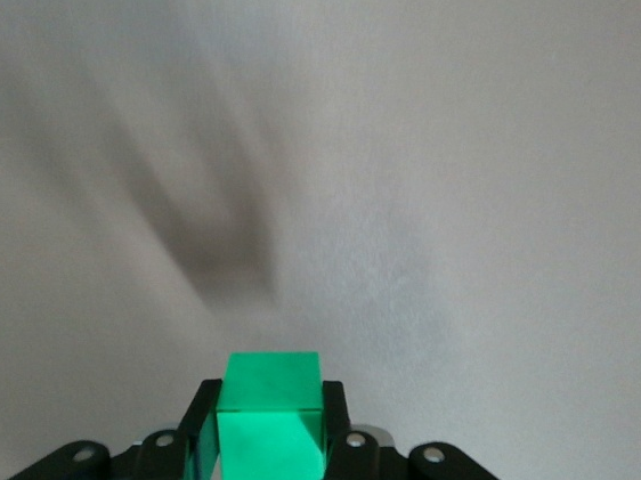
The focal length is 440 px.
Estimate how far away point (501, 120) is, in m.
0.188
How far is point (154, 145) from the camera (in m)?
0.186
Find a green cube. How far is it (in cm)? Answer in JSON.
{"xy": [269, 404], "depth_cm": 14.0}
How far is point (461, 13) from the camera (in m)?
0.170
